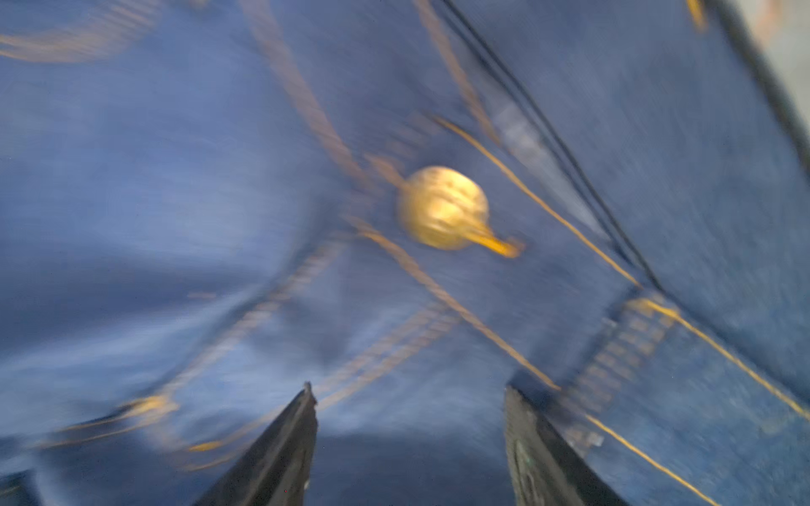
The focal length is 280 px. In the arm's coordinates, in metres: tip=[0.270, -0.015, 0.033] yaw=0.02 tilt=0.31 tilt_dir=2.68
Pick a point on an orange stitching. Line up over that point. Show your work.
Orange stitching: pixel (403, 259)
Going straight down, the gripper lands at: (418, 361)
Offset right in the picture ≈ -0.005 m
Offset up in the picture ≈ 0.041 m
Picture right, in the arm's axes = (cos(yaw), sin(yaw)) = (cos(0.02), sin(0.02)) = (1.000, 0.020)
Picture up, in the arm's axes = (-sin(yaw), cos(yaw)) = (-0.020, 1.000)
Move = offset right × picture right + offset up × picture up = -0.005 × (1.000, 0.020) + 0.041 × (-0.020, 1.000) = (-0.006, 0.041) m
Target = tip + move = (0.270, -0.015) + (-0.006, 0.041) = (0.264, 0.026) m
Length of the move = √((-0.006)² + 0.041²) = 0.041 m
Lined up before moving (within 0.02 m)? 0.041 ≥ 0.02, so no
